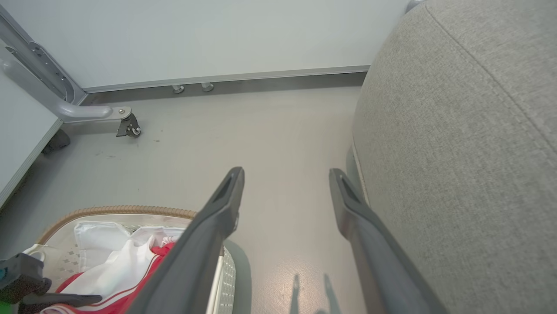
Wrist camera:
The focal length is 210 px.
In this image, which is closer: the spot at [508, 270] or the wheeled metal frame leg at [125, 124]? The spot at [508, 270]
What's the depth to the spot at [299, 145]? 21.1 inches
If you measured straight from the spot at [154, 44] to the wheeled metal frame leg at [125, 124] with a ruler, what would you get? 8.8 inches
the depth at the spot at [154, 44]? 21.1 inches
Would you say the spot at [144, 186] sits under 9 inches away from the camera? No
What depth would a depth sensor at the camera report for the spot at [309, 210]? 17.1 inches
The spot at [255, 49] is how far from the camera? 21.4 inches
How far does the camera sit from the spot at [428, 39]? 7.9 inches
